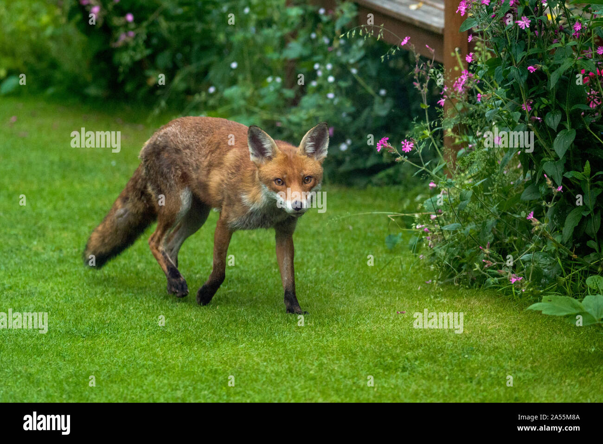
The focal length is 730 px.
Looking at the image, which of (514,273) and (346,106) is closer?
(514,273)

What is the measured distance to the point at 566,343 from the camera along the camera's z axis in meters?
4.63

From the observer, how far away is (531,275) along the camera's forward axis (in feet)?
17.0

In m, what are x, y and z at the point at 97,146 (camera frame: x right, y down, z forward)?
(-3.10, -1.15, 11.00)

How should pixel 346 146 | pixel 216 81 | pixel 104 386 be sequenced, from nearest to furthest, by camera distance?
pixel 104 386
pixel 346 146
pixel 216 81

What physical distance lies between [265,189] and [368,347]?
1.37m

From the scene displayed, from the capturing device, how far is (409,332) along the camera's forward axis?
492 cm

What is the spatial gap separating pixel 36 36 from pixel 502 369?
12.4 m

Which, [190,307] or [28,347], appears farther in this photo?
[190,307]

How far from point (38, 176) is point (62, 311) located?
444 cm

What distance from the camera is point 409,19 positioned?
7.93 m

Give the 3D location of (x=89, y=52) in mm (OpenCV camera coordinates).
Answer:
(-3470, -2774, 11898)

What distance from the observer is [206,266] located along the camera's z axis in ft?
22.3

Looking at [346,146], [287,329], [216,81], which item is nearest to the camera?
[287,329]

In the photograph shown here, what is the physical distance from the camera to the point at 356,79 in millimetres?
9625

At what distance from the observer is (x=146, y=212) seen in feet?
20.3

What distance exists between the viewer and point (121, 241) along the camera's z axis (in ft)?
20.3

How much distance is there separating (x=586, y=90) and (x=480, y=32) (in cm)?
158

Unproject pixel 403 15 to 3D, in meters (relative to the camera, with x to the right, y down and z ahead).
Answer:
(1.13, -2.29, 8.04)

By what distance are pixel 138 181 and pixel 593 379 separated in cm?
389

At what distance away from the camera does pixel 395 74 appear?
923 centimetres

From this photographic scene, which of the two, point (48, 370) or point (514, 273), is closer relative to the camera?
point (48, 370)

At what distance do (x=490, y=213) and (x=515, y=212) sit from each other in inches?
7.5
